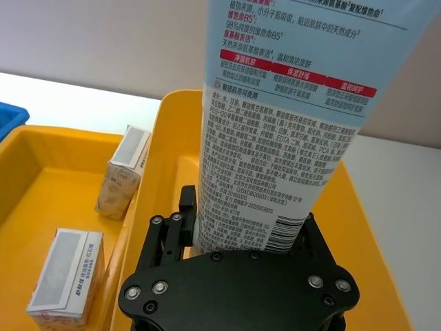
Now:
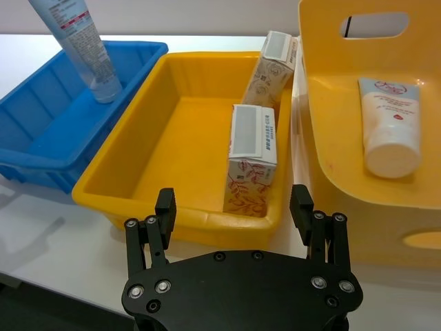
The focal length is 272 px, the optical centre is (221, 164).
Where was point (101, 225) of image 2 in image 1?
out of view
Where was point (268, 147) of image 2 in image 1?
[78, 292]
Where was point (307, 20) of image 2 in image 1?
[172, 113]
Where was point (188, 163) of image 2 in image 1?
[32, 257]
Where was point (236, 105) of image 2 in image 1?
[58, 232]
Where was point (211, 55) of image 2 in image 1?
[73, 134]
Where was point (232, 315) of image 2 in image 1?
on the gripper
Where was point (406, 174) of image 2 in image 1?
hidden
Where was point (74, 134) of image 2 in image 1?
out of view
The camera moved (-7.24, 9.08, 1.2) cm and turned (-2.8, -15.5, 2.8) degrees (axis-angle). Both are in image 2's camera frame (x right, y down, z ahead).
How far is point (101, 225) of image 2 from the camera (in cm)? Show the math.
Same point in image 1: out of view, so can't triangulate
Depth by eye ≈ 28.4 cm
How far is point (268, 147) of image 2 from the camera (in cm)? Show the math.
Same point in image 1: (78, 292)
Lens distortion: small
Without the rotation = (78, 292) rotated by (2.8, 15.5, -2.8) degrees = (169, 270)
Shift in y = 270 - 147 = 123 px
Pixels from centre = 270 - 164 = 106 px
Depth = (focal length · move down - pixels from centre · move ahead) / shift = (272 · 9.08 - 106 · 1.2) / 123 = (2469.76 - 127.2) / 123 = 2342.56 / 123 = 19.0 cm
